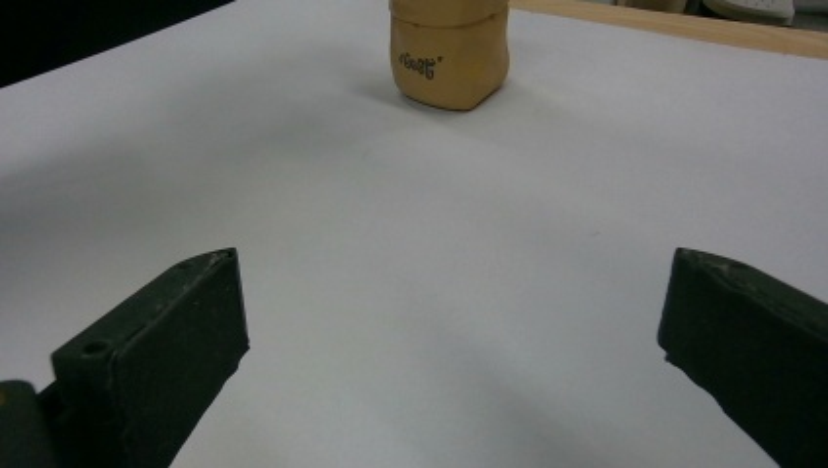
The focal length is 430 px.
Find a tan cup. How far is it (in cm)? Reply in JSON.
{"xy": [450, 51], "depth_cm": 26.5}
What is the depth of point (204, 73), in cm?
41.6
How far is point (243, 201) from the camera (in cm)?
25.9
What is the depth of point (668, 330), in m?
0.086
